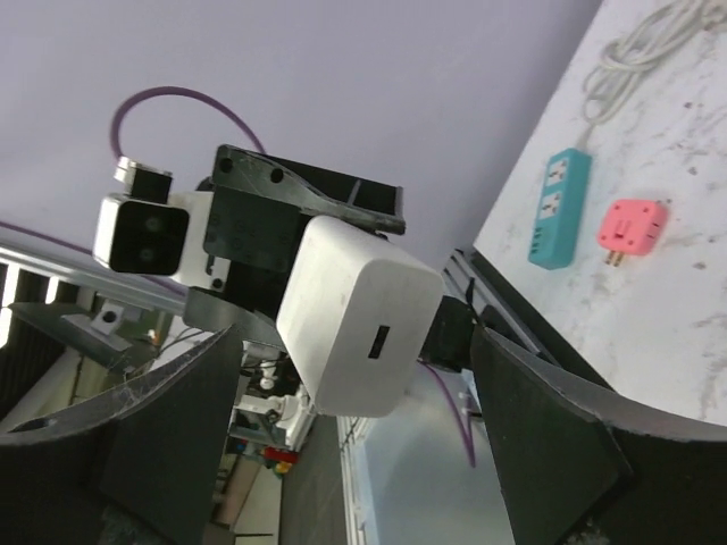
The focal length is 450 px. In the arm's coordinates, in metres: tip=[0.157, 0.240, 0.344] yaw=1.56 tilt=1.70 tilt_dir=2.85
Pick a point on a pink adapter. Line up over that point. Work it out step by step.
Pink adapter: at (632, 226)
Where the gripper would land: (355, 335)
Error right in the image ≈ 0.026 m
Error up in the image ≈ 0.299 m
Image right, in the arm's axes = (cos(yaw), sin(yaw)) = (cos(1.56), sin(1.56)) = (0.011, 1.000)
Image up, in the arm's axes = (-sin(yaw), cos(yaw)) = (-1.000, 0.011)
Move = error right * image right + error up * image up = 0.026 * (0.011, 1.000) + 0.299 * (-1.000, 0.011) = (-0.299, 0.029) m
Target = tip + move = (0.157, 0.240) + (-0.299, 0.029) = (-0.142, 0.269) m
Length of the move = sqrt((-0.299)^2 + 0.029^2) = 0.300 m
Lined up before moving (within 0.02 m)? 0.300 >= 0.02, so no
